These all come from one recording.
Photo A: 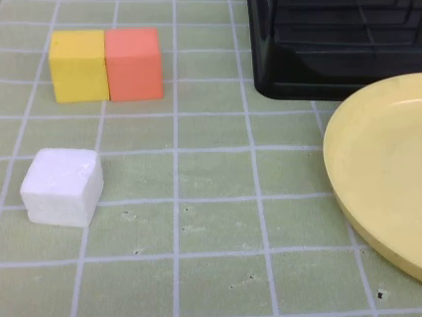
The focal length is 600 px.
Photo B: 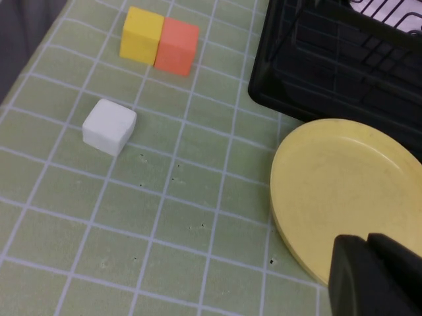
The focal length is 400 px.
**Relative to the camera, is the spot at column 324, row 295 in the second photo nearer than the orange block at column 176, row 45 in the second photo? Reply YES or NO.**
YES

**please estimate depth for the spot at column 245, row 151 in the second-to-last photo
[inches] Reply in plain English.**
Around 15.2 in.

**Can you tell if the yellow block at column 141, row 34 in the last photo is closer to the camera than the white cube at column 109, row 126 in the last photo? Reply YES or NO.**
NO

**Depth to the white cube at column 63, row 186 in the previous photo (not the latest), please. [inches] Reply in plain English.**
Maybe 12.9 in.

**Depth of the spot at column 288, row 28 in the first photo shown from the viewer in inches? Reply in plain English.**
Around 17.8 in.

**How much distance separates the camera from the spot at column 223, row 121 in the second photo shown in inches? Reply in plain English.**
About 15.9 in.

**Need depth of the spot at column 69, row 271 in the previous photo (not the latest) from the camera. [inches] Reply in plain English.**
12.5 in, roughly.

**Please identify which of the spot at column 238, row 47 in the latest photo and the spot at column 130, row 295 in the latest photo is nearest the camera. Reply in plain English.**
That's the spot at column 130, row 295 in the latest photo.

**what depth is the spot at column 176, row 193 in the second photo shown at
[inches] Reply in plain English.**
13.7 in or so.

